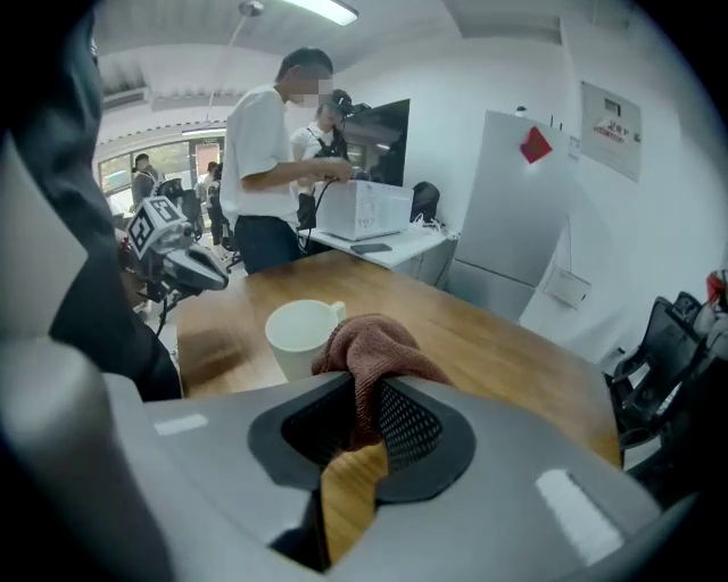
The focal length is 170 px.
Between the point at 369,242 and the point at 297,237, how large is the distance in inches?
12.38

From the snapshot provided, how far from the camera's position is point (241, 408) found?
46 millimetres

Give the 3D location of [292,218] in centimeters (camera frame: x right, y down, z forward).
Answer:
(-29.3, -27.7, 62.2)

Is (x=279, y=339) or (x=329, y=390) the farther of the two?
(x=279, y=339)

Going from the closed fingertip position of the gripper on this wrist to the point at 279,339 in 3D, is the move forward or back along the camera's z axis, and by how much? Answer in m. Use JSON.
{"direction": "forward", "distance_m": 0.069}

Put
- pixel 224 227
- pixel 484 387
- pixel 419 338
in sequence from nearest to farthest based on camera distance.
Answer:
1. pixel 484 387
2. pixel 419 338
3. pixel 224 227

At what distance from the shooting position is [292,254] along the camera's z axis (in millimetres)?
665

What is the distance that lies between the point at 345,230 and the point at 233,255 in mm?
2200

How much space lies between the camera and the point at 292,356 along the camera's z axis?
6.35 inches

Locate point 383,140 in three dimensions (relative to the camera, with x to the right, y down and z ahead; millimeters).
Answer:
(126, -1089, 1024)

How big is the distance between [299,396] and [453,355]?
0.974 feet

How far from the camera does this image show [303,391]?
72 millimetres

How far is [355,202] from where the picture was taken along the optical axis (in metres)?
0.621

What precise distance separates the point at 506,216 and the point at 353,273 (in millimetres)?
796

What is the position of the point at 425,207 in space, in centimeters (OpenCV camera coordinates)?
(43.4, -59.3, 114.9)

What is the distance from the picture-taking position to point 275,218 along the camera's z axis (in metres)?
0.552

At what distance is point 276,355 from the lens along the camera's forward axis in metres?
0.167

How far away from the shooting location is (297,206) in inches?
24.56

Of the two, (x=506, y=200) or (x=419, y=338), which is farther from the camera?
(x=506, y=200)

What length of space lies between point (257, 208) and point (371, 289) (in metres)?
0.474

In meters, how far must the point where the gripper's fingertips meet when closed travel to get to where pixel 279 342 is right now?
0.108

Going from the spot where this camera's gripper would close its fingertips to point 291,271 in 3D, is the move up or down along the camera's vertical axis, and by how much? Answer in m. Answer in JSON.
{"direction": "up", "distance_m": 0.108}

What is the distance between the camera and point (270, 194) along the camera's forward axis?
509mm

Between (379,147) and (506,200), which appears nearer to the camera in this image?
(506,200)

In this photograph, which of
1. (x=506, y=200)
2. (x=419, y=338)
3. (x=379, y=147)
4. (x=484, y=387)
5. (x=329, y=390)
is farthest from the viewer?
(x=379, y=147)

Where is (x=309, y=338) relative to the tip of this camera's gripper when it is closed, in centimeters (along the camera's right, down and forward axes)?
(-5.9, 0.5, 8.3)

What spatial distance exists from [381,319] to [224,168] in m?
0.713
